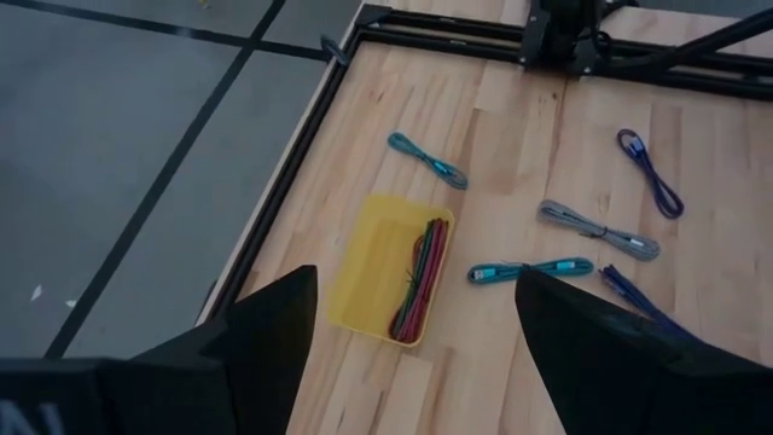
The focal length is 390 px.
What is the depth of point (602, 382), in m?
0.07
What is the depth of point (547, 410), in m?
0.47
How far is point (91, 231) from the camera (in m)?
1.68
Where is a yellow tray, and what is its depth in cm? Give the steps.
Position in the image: (368, 290)
Endpoints: (370, 334), (410, 202)
Size in the image = √((410 - 370)² + (334 - 202)²) = 138 px
Physical size ≈ 20.4 cm
Depth = focal length × physical size / size in the image = 390 × 20.4 / 138 = 57.7 cm
